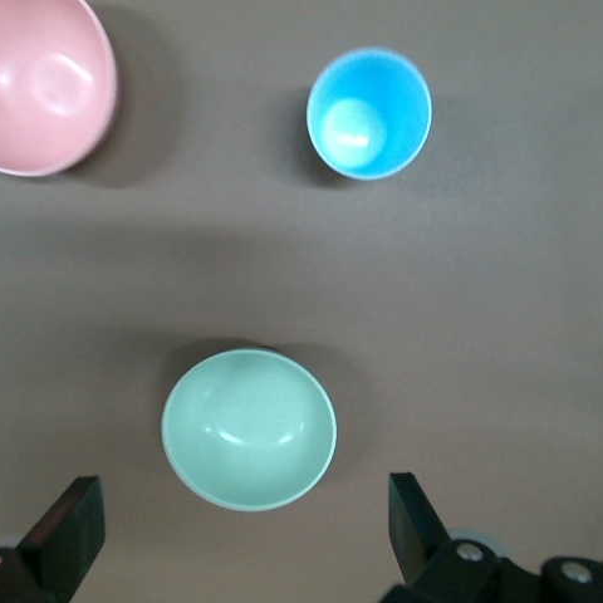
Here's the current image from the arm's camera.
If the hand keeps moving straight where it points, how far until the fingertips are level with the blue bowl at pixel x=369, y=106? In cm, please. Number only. 22
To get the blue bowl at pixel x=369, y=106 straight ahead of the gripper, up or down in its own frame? up
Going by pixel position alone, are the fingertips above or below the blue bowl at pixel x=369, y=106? below
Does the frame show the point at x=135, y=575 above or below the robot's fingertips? below
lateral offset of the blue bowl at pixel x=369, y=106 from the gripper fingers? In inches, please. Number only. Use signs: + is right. 3
